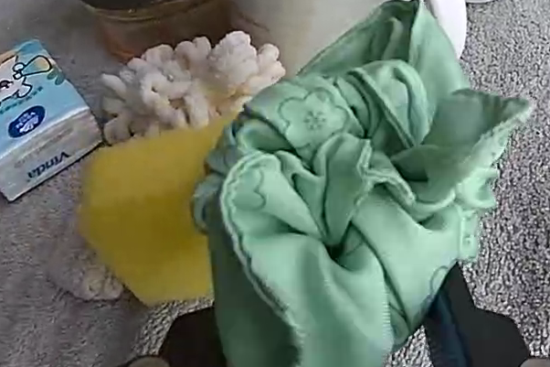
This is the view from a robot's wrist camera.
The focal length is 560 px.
Query: With 12 o'clock as straight ahead, which is closer to the direction of the yellow sponge for a viewer in front of the camera looking back at it: 9 o'clock or 3 o'clock?
Result: 3 o'clock
Query: After exchanging the two side halves of this picture, would the right half contain the yellow sponge?
Result: yes
